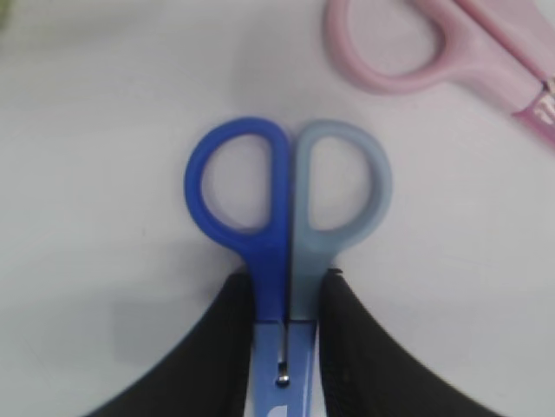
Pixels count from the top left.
Estimate how far from the lens the point at x=440, y=306 is. Roughly 122 millimeters
How far does the blue scissors seen at x=285, y=227 lie from the point of view of this shot? Roughly 106 millimeters
How far from the camera would you say the point at x=349, y=140 is? Roughly 106 millimeters
Could you tell me how far apart the point at x=87, y=301 and the point at x=145, y=228 really are? Roughly 28 millimeters
depth from camera for the point at x=87, y=301 Roughly 119 millimeters
What is the distance between the camera and the point at x=238, y=205? Roughly 109 millimeters
